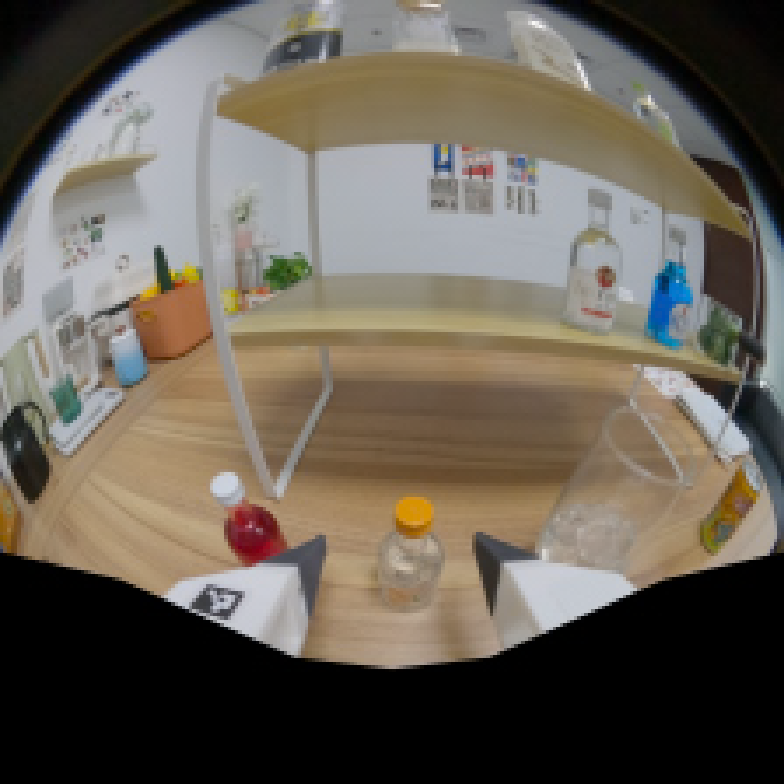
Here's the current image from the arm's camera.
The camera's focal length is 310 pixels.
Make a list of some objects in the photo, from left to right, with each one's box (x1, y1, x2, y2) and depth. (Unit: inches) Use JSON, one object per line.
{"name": "orange basket", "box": [130, 280, 214, 360], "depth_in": 19.7}
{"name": "red liquid bottle", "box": [210, 472, 287, 567], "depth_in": 5.9}
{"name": "clear bottle with orange cap", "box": [378, 497, 444, 612], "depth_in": 5.4}
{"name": "clear glass pitcher", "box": [536, 406, 693, 574], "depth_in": 5.4}
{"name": "clear liquor bottle", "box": [564, 189, 623, 336], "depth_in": 5.6}

